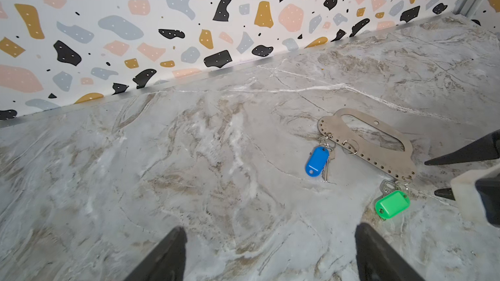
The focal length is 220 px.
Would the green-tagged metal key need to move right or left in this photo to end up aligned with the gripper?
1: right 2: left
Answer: 2
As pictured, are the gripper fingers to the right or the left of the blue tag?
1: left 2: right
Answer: 1
